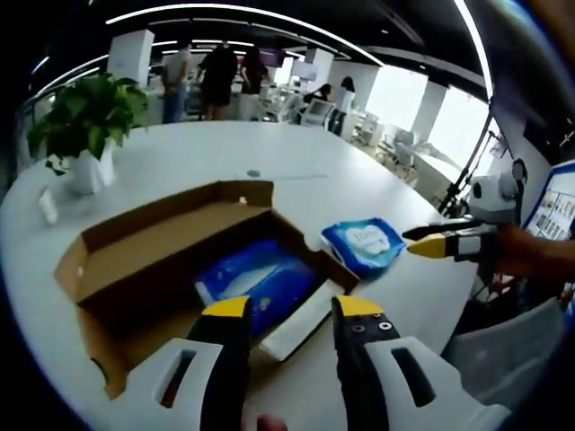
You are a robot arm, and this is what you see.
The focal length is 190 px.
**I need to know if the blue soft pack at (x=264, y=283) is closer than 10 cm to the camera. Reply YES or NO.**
NO.

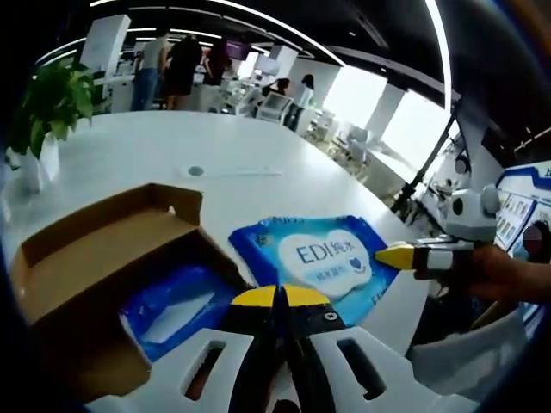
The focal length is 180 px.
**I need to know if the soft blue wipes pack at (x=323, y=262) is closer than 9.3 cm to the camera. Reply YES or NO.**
NO.

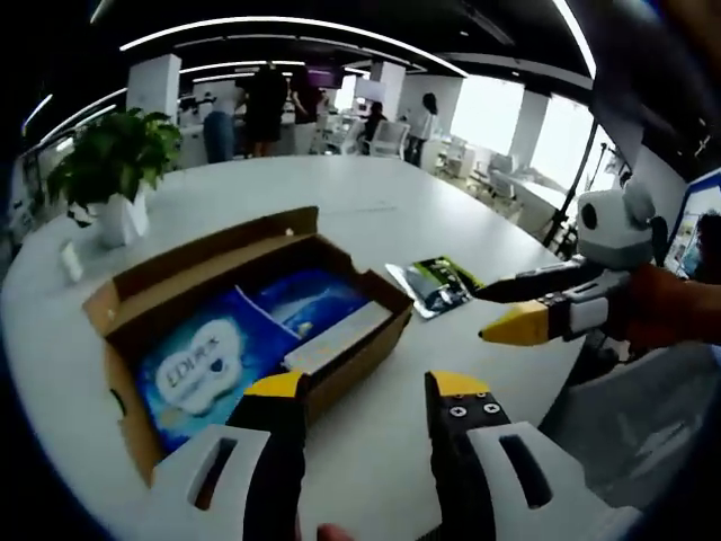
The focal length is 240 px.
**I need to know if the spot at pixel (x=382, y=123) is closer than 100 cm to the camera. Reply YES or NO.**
NO.

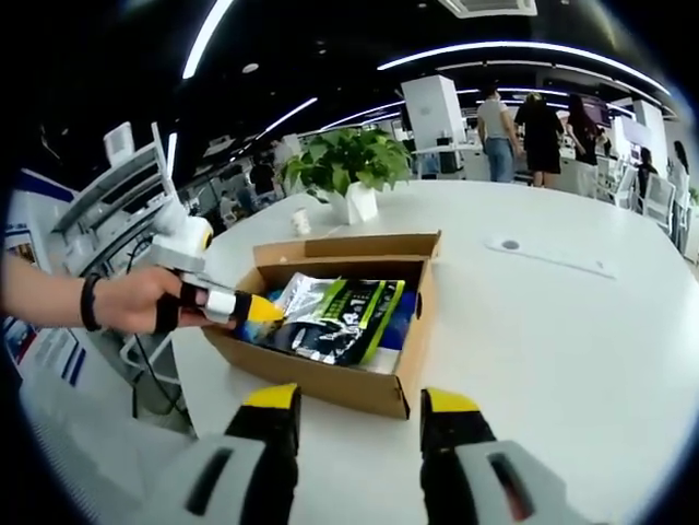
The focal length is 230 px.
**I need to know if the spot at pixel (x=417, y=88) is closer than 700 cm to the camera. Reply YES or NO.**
YES.

